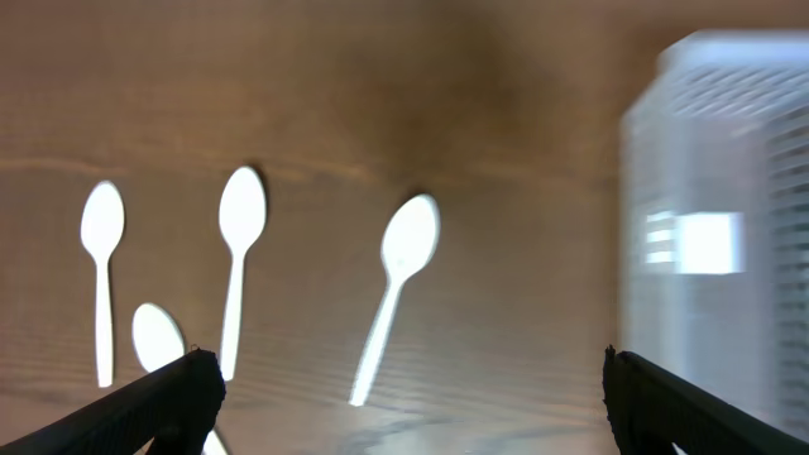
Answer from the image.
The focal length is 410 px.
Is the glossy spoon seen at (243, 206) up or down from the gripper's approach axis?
In the gripper's own frame, pointing straight at the glossy spoon seen at (243, 206) requires the gripper to move down.
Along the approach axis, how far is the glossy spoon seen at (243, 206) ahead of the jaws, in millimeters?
It's 238 mm.
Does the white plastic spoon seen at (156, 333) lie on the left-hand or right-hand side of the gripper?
Left, as far as I can tell.
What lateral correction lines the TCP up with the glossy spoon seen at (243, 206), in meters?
0.134 m to the left, approximately.
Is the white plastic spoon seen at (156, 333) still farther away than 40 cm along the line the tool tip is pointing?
No
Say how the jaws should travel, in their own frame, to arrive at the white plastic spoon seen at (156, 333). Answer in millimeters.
Move the gripper 205 mm to the left, 151 mm down and 190 mm forward.
